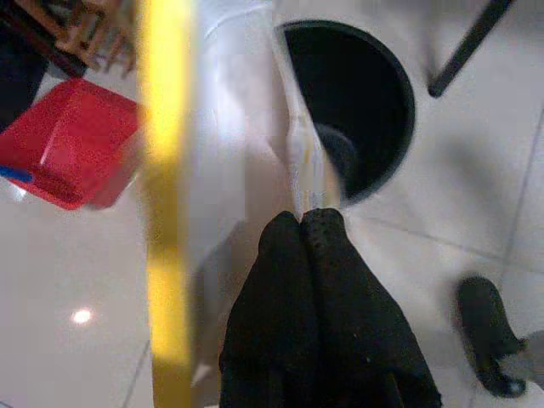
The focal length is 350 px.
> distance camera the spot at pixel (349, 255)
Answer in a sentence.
From where the picture was taken, the spot at pixel (349, 255) is about 74mm away.
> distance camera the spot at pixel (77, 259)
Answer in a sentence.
From where the picture was taken, the spot at pixel (77, 259) is about 665mm away.
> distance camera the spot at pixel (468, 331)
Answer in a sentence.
From where the picture was taken, the spot at pixel (468, 331) is about 544mm away.
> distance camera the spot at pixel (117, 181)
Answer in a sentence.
From where the picture was taken, the spot at pixel (117, 181) is about 658mm away.
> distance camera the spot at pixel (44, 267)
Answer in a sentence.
From where the picture was taken, the spot at pixel (44, 267) is about 670mm away.
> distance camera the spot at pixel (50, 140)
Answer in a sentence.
From where the picture was taken, the spot at pixel (50, 140) is about 707mm away.
